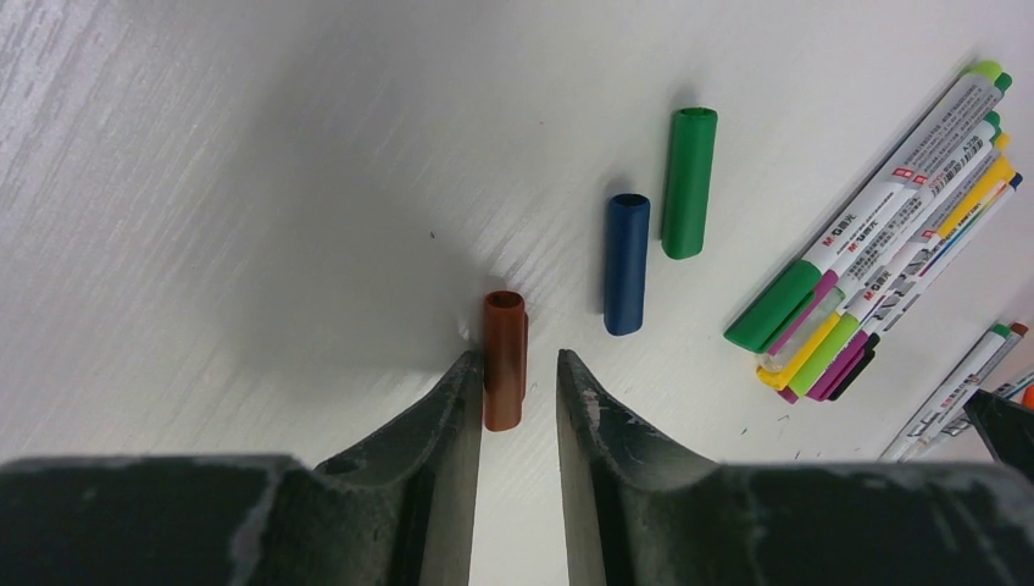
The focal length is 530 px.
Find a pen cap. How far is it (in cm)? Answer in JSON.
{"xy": [694, 121], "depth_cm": 13.8}
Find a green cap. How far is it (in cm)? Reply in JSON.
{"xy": [762, 322], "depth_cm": 20.0}
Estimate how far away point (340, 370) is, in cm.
13.1
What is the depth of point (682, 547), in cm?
4.3
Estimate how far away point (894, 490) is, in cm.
3.3
